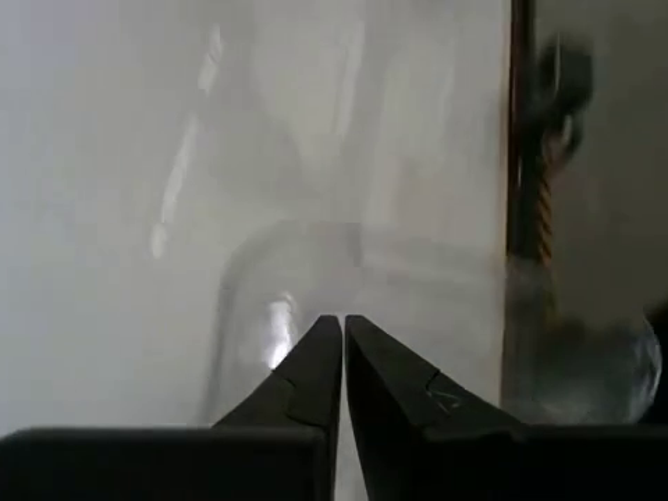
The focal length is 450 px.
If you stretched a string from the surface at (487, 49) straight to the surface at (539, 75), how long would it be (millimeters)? 63 mm
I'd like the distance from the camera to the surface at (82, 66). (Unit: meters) 0.281 m
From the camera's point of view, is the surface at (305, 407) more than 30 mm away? Yes
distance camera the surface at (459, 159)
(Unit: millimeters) 321 mm
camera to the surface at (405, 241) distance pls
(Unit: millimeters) 294 mm
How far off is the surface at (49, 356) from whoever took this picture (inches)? 9.1 in
